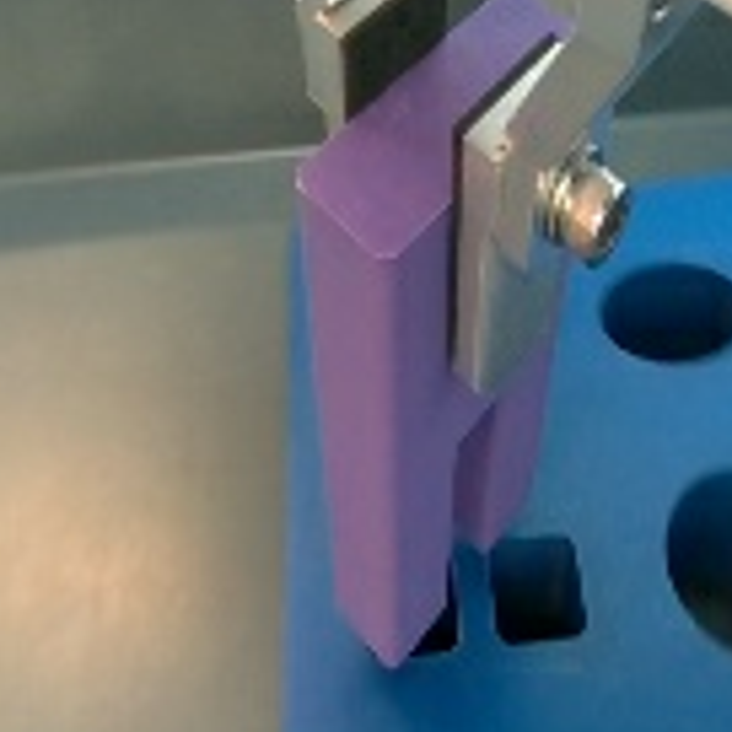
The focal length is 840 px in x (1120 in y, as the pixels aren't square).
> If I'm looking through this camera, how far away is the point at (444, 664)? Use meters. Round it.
roughly 0.21 meters
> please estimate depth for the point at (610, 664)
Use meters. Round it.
roughly 0.20 meters
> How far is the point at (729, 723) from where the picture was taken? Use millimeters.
roughly 194 millimeters
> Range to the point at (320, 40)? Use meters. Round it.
roughly 0.13 meters
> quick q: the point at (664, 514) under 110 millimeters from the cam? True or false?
false
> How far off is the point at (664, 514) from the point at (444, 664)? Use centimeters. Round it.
roughly 7 centimeters
